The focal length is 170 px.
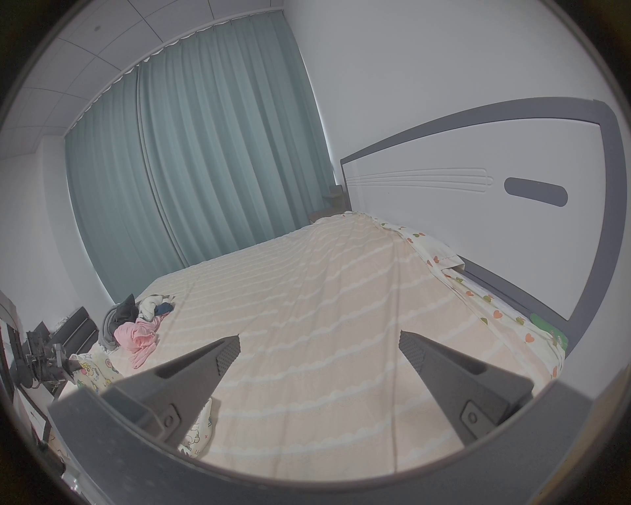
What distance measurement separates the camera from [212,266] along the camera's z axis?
1.153 m

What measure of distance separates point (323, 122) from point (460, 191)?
4.823 ft

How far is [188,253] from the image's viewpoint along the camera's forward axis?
1519 mm

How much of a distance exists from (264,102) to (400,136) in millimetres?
1387

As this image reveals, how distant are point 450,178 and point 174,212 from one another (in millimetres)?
2050

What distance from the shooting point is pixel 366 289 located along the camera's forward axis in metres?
0.423

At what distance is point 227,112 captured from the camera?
1.152 meters

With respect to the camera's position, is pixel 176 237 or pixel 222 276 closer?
pixel 222 276

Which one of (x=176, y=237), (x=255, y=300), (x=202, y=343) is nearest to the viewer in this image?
(x=202, y=343)

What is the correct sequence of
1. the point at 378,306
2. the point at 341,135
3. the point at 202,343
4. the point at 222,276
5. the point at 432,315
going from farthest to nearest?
the point at 341,135 > the point at 222,276 > the point at 202,343 > the point at 378,306 > the point at 432,315

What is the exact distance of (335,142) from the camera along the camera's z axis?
4.133ft

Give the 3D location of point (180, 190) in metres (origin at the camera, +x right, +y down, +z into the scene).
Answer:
(-1.289, -0.595, 1.312)

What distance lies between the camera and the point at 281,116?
1.309m

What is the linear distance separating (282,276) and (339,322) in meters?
0.402

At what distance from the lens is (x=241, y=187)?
1.447 metres

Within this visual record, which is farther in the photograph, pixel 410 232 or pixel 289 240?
pixel 289 240

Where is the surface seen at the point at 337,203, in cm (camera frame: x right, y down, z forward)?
(20.4, -46.5, 155.5)

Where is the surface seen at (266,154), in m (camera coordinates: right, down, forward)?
(-0.443, -0.888, 1.378)

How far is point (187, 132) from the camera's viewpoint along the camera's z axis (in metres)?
1.130

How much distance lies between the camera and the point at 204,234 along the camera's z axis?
1.493 meters

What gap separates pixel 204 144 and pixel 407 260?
179.5 centimetres

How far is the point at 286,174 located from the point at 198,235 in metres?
1.071

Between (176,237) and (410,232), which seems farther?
(176,237)
